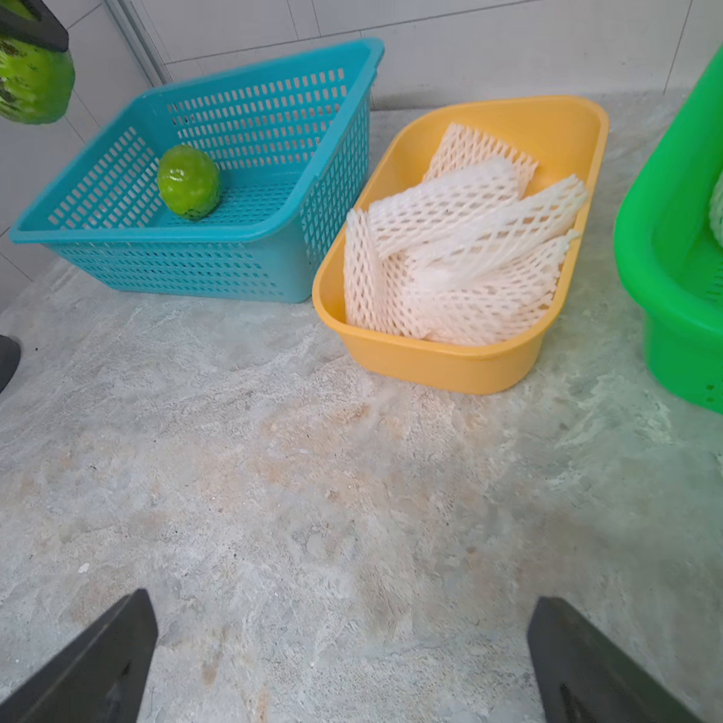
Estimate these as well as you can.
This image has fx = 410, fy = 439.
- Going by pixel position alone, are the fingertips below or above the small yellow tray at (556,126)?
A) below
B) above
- A
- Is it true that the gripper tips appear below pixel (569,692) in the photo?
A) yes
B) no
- B
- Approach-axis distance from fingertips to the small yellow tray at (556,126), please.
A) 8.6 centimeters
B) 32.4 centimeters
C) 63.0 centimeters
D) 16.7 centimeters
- B
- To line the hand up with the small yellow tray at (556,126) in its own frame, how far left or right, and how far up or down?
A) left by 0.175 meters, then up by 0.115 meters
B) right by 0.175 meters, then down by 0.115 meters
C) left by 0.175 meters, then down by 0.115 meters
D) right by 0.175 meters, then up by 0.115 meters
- D
